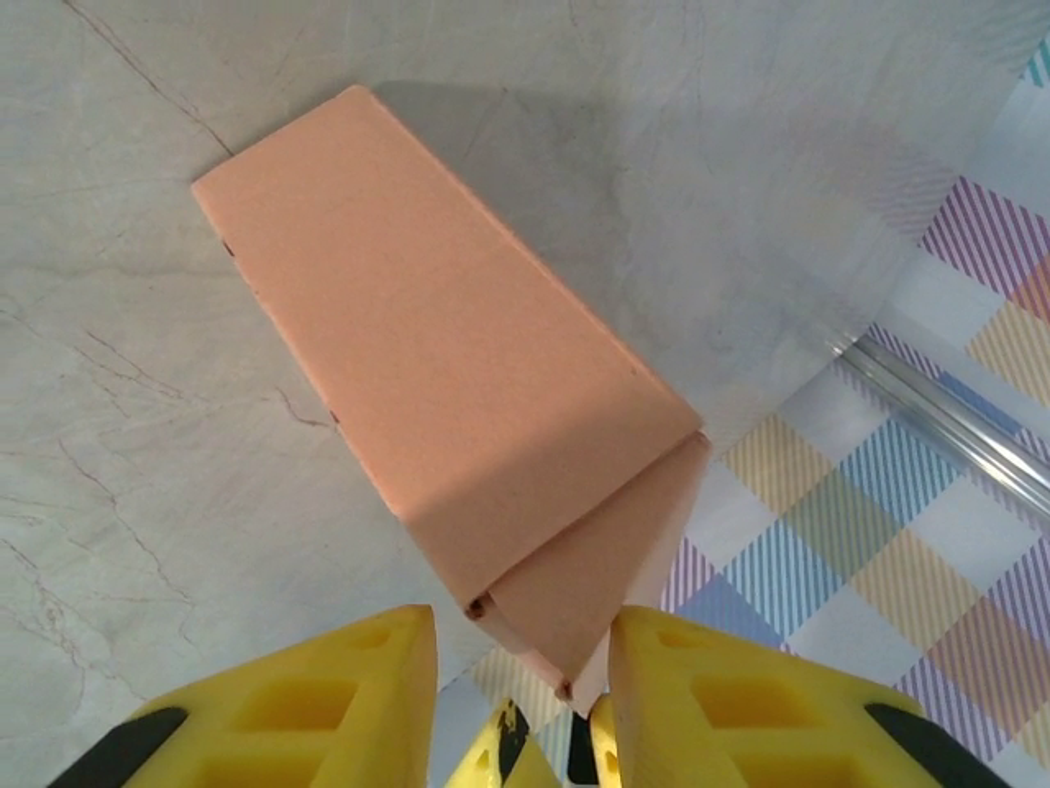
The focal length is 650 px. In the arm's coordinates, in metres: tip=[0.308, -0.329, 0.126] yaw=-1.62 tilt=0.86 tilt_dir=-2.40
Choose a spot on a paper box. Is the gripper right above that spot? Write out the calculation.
Paper box: pixel (530, 452)
Spot straight below the gripper: (202, 241)
Offset right in the image: about 0.015 m
Offset up in the image: about 0.017 m, after correcting for the viewing angle (in raw pixels, the point is below the landing spot)
Image right, in the arm's axes = (cos(yaw), sin(yaw)) = (cos(-1.62), sin(-1.62)) = (-0.049, -0.999)
Image up, in the arm's axes = (-sin(yaw), cos(yaw)) = (0.999, -0.049)
Move = offset right * image right + offset up * image up = 0.015 * (-0.049, -0.999) + 0.017 * (0.999, -0.049) = (0.016, -0.016) m
Target = tip + move = (0.308, -0.329) + (0.016, -0.016) = (0.324, -0.345) m
Distance to move = sqrt(0.016^2 + (-0.016)^2) = 0.023 m
Lined up (within 0.02 m)? 0.023 >= 0.02, so no
